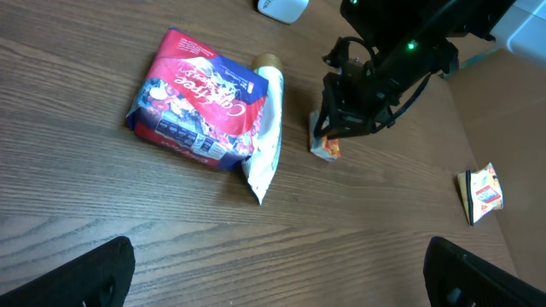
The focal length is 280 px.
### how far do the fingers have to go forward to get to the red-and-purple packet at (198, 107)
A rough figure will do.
Approx. 21 cm.

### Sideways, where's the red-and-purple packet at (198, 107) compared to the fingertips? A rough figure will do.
Left by 8 cm.

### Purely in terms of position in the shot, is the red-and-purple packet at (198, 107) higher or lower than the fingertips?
Higher.

